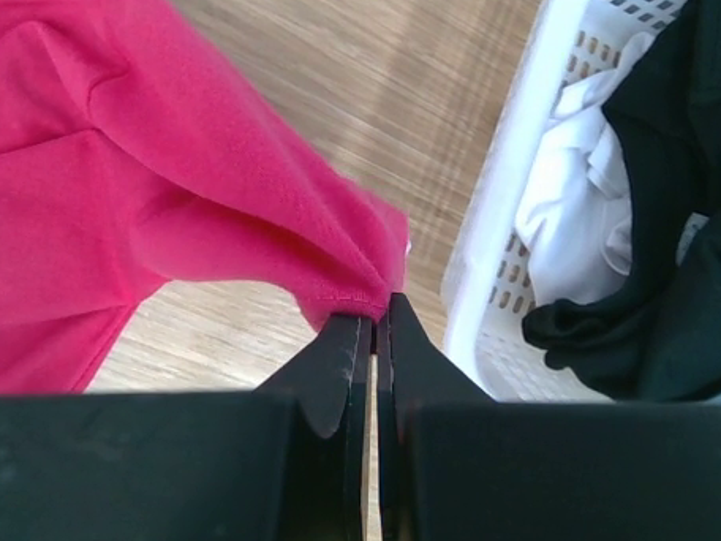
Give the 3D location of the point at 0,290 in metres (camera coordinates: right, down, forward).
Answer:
(-0.146, 0.008, 0.257)

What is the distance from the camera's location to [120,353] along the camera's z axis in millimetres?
305

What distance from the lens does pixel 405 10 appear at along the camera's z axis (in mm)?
321

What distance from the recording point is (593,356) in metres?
0.302

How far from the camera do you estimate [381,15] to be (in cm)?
31.8

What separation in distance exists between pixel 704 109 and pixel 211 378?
0.277 meters

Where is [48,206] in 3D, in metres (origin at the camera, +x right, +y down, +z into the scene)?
(-0.127, -0.026, 0.255)

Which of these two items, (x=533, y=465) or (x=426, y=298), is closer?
(x=533, y=465)

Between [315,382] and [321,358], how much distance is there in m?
0.010

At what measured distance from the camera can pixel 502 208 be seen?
0.772ft

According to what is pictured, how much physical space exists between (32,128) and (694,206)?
0.303 m

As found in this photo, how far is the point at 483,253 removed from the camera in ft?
0.776

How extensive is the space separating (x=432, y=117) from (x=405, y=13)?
0.057 meters

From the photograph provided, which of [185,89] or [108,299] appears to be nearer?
[185,89]

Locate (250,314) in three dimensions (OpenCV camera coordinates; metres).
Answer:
(-0.055, 0.022, 0.320)

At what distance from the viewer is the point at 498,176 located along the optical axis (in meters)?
0.234

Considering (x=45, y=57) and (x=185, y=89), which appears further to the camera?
(x=45, y=57)

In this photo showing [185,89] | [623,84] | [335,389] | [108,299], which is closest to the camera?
[335,389]

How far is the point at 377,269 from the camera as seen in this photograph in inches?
6.08

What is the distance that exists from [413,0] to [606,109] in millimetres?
121

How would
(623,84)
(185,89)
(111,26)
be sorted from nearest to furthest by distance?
(185,89) → (111,26) → (623,84)

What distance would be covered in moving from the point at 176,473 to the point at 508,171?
21.6 cm

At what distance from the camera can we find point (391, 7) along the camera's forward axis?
12.54 inches
